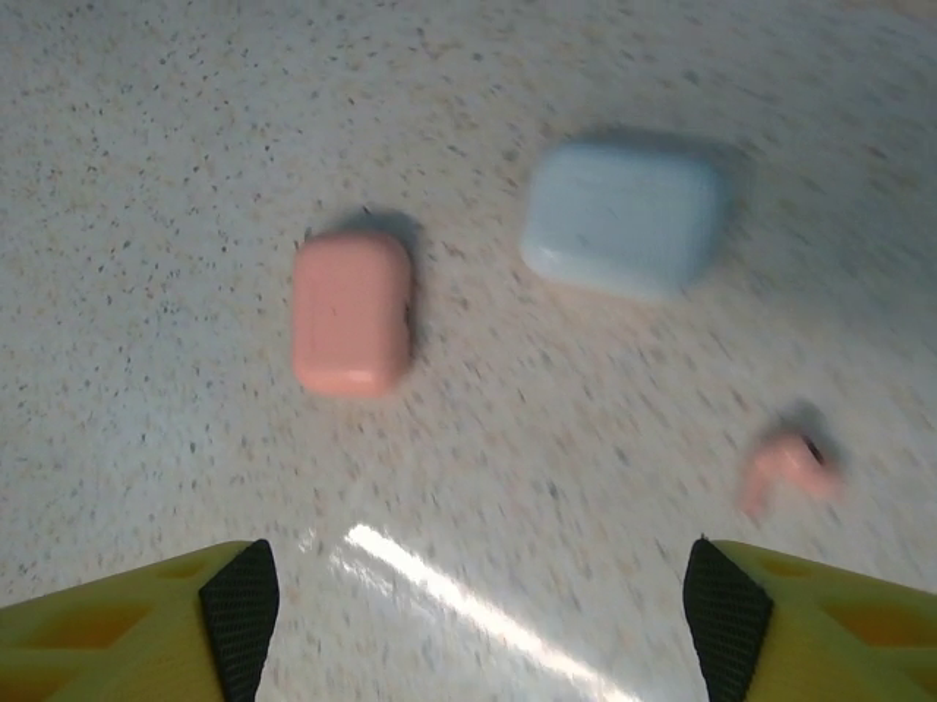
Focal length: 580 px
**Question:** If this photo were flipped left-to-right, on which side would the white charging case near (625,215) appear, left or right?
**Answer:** Left

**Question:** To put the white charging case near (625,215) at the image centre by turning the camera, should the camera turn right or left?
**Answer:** Right

